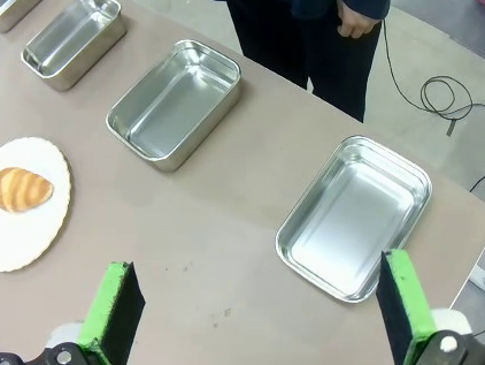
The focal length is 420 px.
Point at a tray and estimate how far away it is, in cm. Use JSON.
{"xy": [170, 111], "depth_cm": 62.3}
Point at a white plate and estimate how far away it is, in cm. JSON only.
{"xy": [5, 241], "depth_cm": 57.0}
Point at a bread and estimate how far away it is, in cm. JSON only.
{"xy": [14, 189], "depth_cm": 56.5}
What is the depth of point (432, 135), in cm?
150.0
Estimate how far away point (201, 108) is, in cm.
61.5
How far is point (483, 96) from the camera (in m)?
1.532
